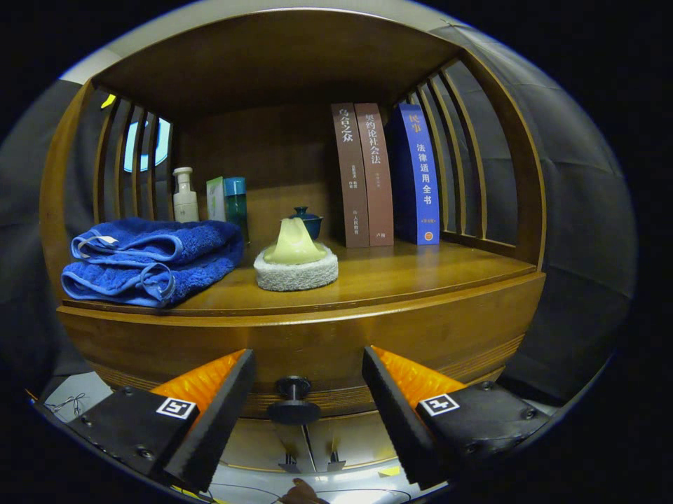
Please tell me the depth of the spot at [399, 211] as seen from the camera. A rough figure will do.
15 inches, roughly.

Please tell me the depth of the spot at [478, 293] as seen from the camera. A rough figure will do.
6 inches, roughly.

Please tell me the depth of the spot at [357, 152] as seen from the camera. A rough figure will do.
12 inches, roughly.

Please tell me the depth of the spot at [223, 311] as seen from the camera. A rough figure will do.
5 inches, roughly.

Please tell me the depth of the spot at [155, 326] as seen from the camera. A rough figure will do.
4 inches, roughly.

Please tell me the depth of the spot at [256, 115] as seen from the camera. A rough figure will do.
16 inches, roughly.

